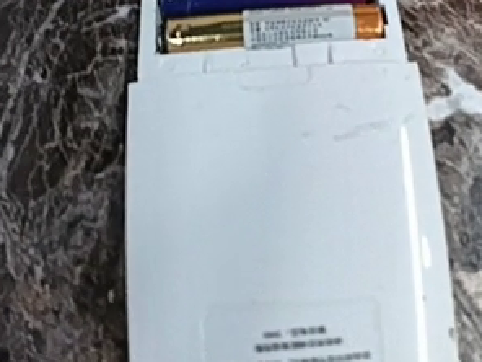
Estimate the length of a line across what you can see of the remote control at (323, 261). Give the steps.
Real size ~ 5.4 cm
Opposite edges: (128, 272), (447, 255)
Size in the image = sqrt((447 - 128)**2 + (272 - 255)**2) = 319 px
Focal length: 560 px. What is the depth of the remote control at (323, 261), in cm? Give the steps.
Distance from the camera = focal length * real size / size in the image = 560 * 5.4 / 319 = 9.5 cm
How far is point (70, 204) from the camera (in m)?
0.112
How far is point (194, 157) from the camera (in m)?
0.096
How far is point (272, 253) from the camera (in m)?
0.091
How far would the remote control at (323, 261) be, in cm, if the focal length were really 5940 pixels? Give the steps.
Distance from the camera = focal length * real size / size in the image = 5940 * 5.4 / 319 = 100.6 cm
